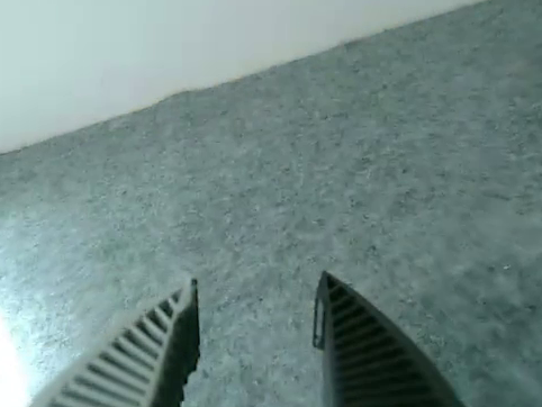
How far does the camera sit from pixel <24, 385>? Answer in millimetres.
369 millimetres
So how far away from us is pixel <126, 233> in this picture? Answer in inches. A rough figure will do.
18 inches
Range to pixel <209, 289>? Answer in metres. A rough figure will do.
0.38 metres
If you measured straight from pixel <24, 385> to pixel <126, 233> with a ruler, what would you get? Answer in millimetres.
144 millimetres
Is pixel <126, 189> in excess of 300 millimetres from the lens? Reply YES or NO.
YES
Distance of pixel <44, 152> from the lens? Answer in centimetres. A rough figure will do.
57 centimetres
